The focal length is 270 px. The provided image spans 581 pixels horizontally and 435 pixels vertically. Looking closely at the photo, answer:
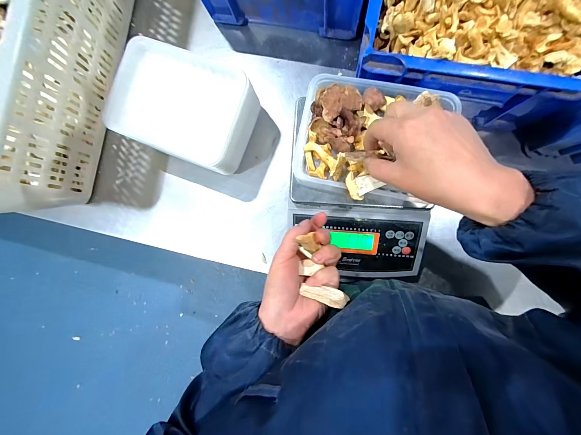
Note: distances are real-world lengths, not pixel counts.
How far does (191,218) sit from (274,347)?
282mm

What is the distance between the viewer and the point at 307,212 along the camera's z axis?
1.191 feet

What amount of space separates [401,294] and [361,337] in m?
0.065

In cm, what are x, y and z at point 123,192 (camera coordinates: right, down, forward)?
(-28.5, -4.2, 45.4)

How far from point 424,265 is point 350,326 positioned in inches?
10.28

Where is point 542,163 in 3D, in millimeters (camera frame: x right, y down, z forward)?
(374, -80, 394)

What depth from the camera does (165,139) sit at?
380 millimetres

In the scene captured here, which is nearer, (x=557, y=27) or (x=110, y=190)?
(x=557, y=27)

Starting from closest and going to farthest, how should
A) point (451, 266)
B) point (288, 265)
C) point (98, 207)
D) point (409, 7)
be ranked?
point (288, 265), point (409, 7), point (451, 266), point (98, 207)

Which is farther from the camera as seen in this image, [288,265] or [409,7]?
[409,7]

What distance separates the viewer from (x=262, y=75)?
440 millimetres

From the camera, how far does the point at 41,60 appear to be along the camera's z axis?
0.326 metres

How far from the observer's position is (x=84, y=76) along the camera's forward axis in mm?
397

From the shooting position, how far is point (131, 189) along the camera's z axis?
1.488 feet

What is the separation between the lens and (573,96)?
0.301 metres

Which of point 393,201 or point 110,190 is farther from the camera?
point 110,190

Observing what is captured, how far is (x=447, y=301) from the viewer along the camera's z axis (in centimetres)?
21.8

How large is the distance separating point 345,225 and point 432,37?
0.243 m

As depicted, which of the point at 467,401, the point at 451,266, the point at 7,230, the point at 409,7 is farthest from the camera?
the point at 7,230

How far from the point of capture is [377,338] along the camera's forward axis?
0.185 m

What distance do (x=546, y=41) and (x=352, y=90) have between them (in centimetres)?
21.6

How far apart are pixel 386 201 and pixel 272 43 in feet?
1.104

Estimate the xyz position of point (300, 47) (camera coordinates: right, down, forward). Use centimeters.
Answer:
(1.7, -28.5, 44.5)
